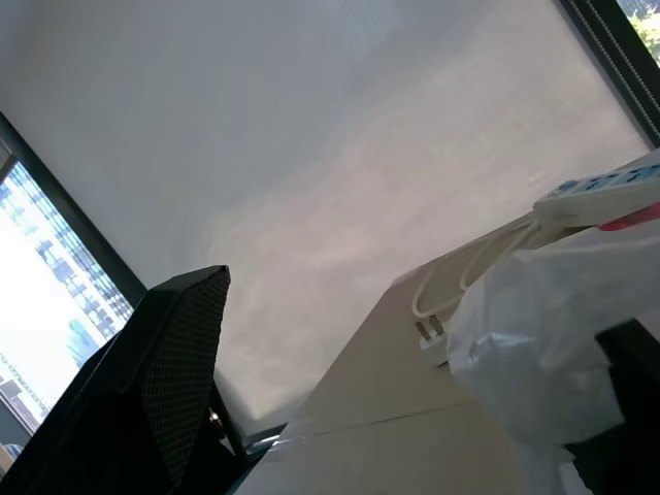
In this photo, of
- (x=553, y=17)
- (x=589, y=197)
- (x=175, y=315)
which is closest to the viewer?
(x=175, y=315)

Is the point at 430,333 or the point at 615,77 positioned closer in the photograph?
the point at 430,333

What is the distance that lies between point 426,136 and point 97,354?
0.77m

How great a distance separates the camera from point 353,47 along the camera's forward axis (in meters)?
0.74

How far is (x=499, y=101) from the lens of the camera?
70.7 centimetres

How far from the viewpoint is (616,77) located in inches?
25.15

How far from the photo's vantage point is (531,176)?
0.73 metres

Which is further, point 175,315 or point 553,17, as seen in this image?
point 553,17

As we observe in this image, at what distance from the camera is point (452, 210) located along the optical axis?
80.0 centimetres

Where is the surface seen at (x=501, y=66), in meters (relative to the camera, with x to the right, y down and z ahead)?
(0.290, -0.317, 0.683)

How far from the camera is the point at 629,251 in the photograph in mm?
88

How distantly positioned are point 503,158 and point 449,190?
0.11m

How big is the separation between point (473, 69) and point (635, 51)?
23.5 cm

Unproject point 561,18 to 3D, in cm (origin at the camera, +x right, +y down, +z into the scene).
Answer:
(36.2, -37.0, 62.8)

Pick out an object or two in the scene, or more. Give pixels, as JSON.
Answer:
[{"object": "bag", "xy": [535, 341]}]

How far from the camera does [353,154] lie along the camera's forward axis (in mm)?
818

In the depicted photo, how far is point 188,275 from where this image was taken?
8.8 cm

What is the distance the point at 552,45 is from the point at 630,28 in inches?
4.10
